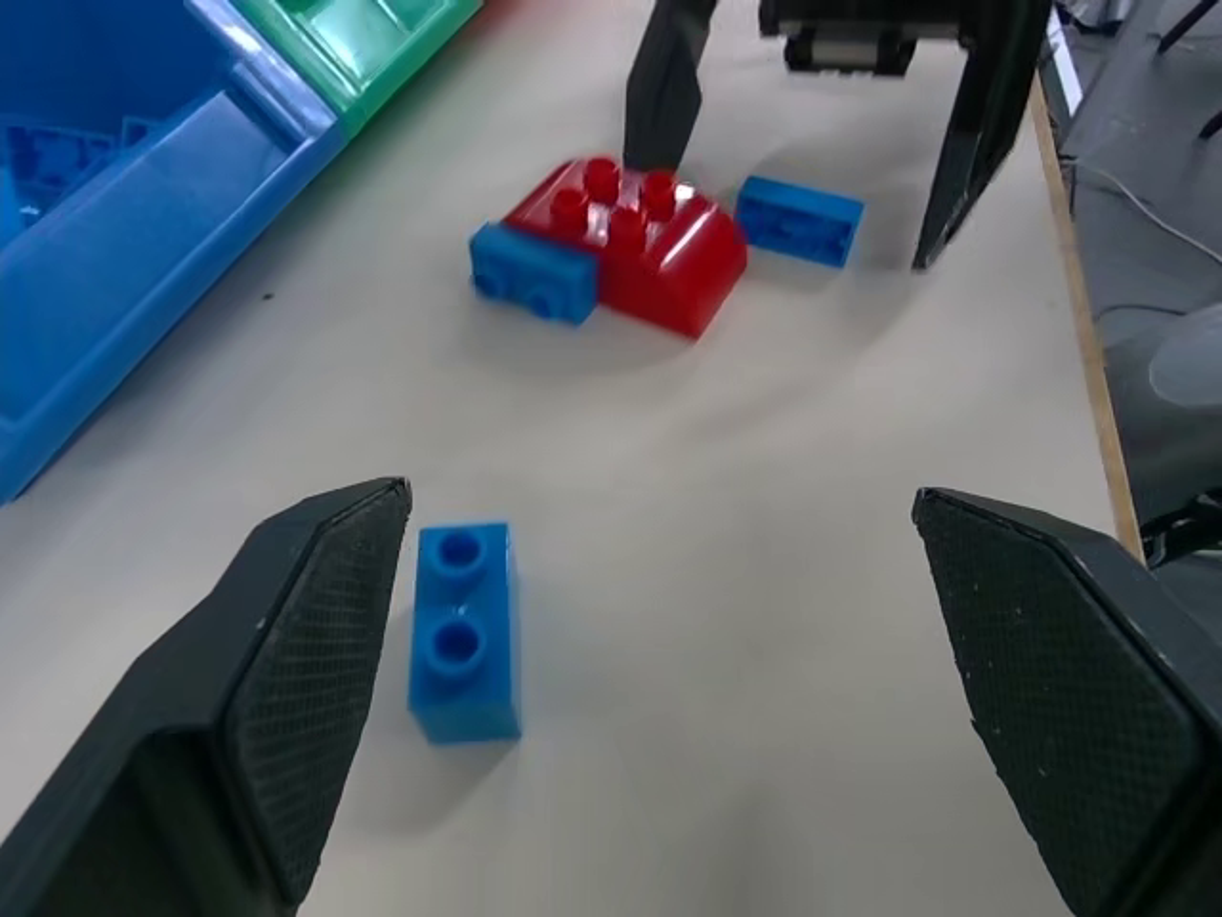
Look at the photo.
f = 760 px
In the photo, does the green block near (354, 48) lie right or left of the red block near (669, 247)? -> left
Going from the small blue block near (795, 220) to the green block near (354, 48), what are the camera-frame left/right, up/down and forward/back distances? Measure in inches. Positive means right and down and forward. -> (-4.7, -2.0, 0.2)
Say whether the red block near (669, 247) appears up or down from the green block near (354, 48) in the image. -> down
